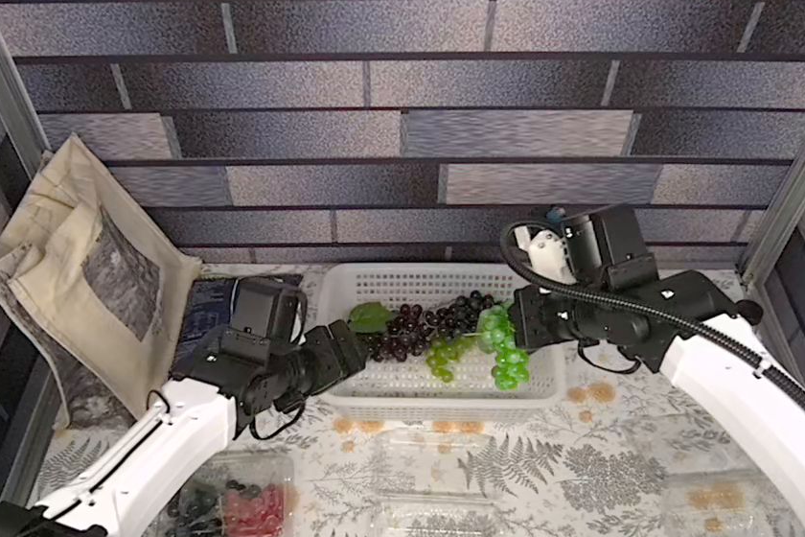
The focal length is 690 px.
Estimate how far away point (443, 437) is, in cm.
102.2
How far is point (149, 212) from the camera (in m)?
1.169
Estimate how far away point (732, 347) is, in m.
0.538
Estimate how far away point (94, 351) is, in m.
0.937
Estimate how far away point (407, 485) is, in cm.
97.2
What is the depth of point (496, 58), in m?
0.992
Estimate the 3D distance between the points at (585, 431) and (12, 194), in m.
0.928
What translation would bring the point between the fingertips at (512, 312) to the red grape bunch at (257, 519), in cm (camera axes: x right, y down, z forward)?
-31.3, 25.8, 3.0
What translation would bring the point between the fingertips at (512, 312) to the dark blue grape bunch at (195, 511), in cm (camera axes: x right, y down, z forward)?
-39.3, 25.1, 4.2
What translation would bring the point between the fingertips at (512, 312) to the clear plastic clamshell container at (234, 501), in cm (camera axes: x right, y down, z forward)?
-34.6, 24.0, 5.1
